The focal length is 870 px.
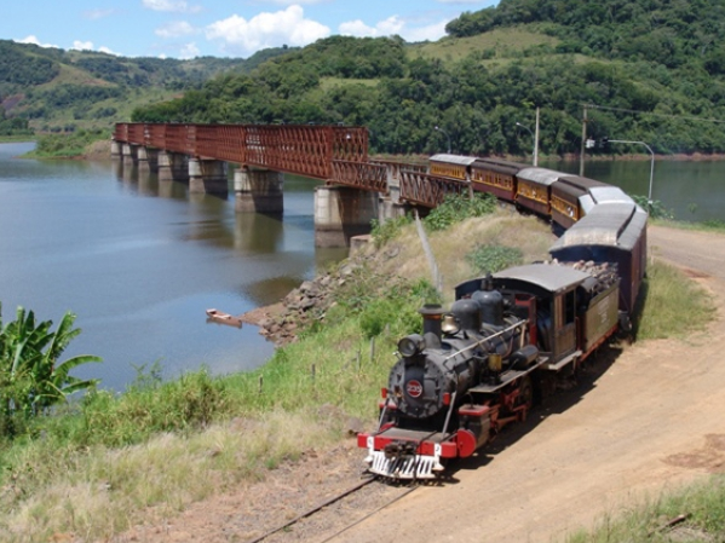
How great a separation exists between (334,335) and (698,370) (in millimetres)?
10405

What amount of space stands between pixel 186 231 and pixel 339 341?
4422 centimetres

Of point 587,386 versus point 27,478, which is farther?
point 587,386

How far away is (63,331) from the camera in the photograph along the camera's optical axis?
20103 mm

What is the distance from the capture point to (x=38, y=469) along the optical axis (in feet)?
46.4

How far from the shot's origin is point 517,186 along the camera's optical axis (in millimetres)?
42208

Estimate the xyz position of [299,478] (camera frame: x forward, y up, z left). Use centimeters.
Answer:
(1377, -327, 99)

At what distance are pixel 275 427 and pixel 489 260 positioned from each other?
1613 cm

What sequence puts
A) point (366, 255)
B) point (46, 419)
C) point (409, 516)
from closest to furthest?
point (409, 516)
point (46, 419)
point (366, 255)

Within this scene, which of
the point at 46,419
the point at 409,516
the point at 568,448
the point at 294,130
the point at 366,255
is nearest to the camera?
the point at 409,516

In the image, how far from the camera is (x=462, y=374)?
14.0 m

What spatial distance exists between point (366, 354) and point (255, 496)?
7.96m

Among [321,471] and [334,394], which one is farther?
[334,394]

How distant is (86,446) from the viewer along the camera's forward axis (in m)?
15.4

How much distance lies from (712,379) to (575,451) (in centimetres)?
588

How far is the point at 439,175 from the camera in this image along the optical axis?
5356 cm

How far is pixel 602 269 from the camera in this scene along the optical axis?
2090 centimetres

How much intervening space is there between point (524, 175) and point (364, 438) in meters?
28.9

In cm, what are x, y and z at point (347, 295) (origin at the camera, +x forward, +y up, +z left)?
(3294, -91, 55)

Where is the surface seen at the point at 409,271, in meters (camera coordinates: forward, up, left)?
(34.03, 0.00, -1.84)

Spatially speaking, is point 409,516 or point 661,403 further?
point 661,403

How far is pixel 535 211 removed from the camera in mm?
39552

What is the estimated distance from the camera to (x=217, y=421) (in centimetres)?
1691
